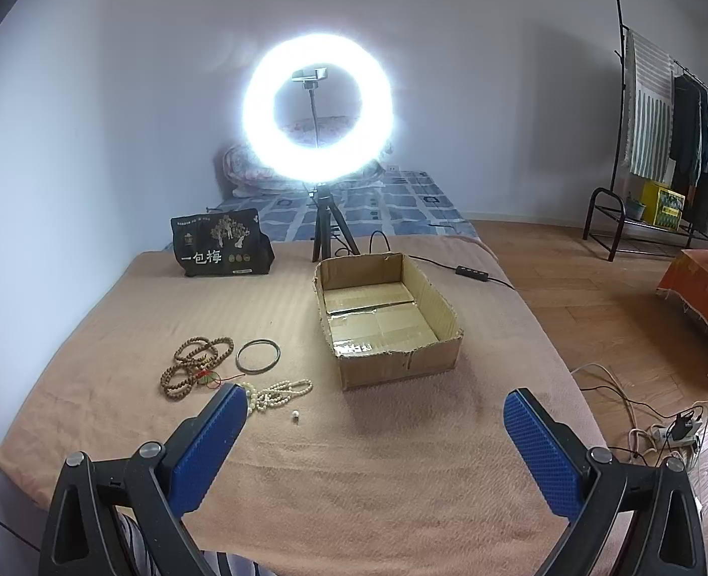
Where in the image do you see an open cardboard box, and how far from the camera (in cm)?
(x=388, y=318), 49.9 cm
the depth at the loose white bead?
34.6 cm
